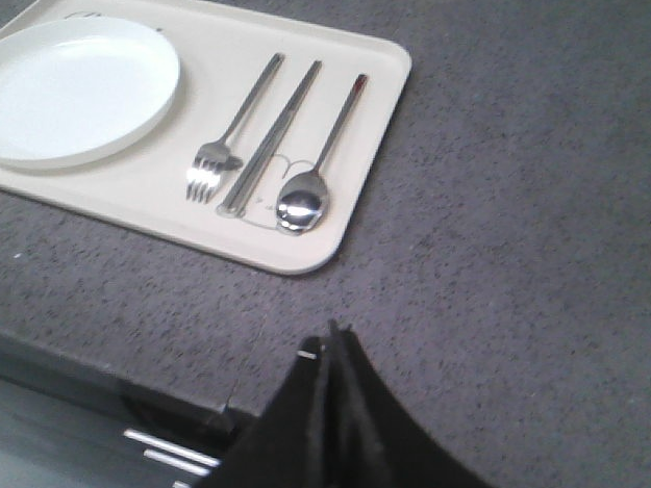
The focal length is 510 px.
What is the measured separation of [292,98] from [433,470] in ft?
1.344

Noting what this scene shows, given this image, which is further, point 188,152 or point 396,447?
point 188,152

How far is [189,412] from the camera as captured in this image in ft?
1.020

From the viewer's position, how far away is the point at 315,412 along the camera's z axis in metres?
0.082

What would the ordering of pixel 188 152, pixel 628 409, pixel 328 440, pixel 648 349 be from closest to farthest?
pixel 328 440 → pixel 628 409 → pixel 648 349 → pixel 188 152

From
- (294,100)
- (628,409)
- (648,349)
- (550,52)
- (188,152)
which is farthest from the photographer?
(550,52)

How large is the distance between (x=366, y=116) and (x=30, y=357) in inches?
12.05

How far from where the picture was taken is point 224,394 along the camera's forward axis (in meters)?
0.299

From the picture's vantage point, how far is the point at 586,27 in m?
0.512

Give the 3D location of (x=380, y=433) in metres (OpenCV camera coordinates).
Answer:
(0.008, 0.027, 0.075)

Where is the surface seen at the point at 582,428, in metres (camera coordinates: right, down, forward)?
(0.142, 0.102, 0.290)

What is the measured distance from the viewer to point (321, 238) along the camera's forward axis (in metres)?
0.360

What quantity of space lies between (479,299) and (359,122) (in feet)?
0.598

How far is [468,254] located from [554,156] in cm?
12.6

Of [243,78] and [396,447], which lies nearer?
[396,447]

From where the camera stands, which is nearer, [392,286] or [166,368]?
[166,368]

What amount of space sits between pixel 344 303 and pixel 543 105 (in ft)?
0.857

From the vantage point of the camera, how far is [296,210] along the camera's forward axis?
0.369 metres

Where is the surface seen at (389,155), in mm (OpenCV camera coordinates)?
(51, -71, 410)

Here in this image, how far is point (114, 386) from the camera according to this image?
32.4 centimetres

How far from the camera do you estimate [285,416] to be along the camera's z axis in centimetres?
8.0

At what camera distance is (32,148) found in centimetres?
41.0

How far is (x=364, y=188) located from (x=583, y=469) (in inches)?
8.84
